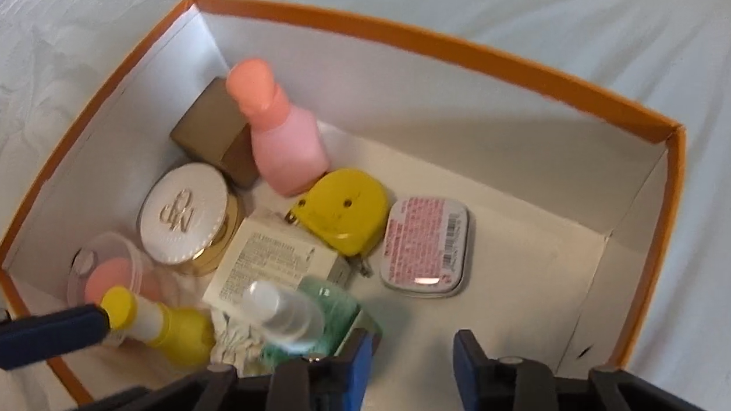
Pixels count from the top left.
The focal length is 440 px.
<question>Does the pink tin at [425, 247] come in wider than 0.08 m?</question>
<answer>no</answer>
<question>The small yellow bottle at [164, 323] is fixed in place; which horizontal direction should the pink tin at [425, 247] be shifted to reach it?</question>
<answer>left</answer>
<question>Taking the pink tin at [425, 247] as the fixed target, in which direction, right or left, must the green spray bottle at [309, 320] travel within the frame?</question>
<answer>right</answer>
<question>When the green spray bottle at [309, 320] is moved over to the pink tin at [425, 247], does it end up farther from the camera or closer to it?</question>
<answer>farther</answer>
